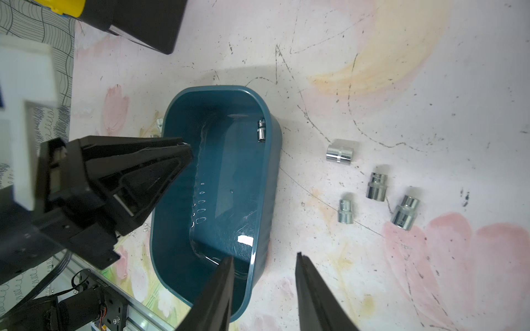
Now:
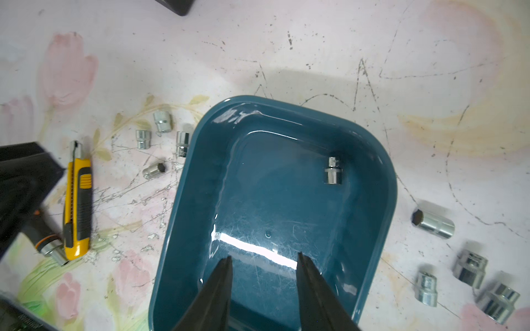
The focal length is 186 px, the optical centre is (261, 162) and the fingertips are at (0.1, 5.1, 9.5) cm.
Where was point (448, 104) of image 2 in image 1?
[341, 58]
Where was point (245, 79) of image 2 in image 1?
[208, 83]
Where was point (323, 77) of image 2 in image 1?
[253, 66]
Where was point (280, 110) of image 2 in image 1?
[212, 92]
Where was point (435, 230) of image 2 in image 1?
[338, 158]
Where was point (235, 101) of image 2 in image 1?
[181, 93]
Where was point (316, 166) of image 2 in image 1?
[253, 129]
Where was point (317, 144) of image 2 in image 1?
[252, 114]
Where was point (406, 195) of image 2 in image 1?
[322, 138]
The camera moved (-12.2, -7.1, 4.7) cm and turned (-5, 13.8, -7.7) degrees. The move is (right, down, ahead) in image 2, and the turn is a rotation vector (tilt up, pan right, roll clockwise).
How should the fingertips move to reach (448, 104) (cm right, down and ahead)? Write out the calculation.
In image 1: (341, 58)
Lens distortion: small
Corrected for the turn = (341, 58) rotated by (5, -13.8, 7.7) degrees = (308, 54)
Shift in x = 308 - 448 = -140 px
Pixels from centre = 308 - 261 = 47 px
Depth = (focal length × move right - pixels from centre × move ahead) / shift = (186 × (-12.2) - 47 × 4.7) / (-140) = (-2269.2 - 220.9) / (-140) = -2490.1 / (-140) = 17.8 cm
Right of the camera ≈ 17.9 cm
Down from the camera ≈ -5.2 cm
From the fingertips = (right, down, depth) - fingertips = (17.9, -5.2, 17.8) - (0.1, 5.1, 9.5) = (17.8, -10.3, 8.3) cm
Is that point where the fingertips would close? no
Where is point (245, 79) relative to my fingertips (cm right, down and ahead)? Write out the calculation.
In image 1: (208, 83)
Lens distortion: small
Corrected for the turn = (208, 83) rotated by (5, -13.8, 7.7) degrees = (166, 43)
Shift in x = 166 - 245 = -79 px
Pixels from centre = 166 - 261 = -95 px
Depth = (focal length × move right - pixels from centre × move ahead) / shift = (186 × (-12.2) - (-95) × 4.7) / (-79) = (-2269.2 - (-446.5)) / (-79) = -1822.7 / (-79) = 23.1 cm
Right of the camera ≈ -2.0 cm
Down from the camera ≈ -9.6 cm
From the fingertips = (right, down, depth) - fingertips = (-2.0, -9.6, 23.1) - (0.1, 5.1, 9.5) = (-2.1, -14.7, 13.6) cm
Is that point where the fingertips would close? no
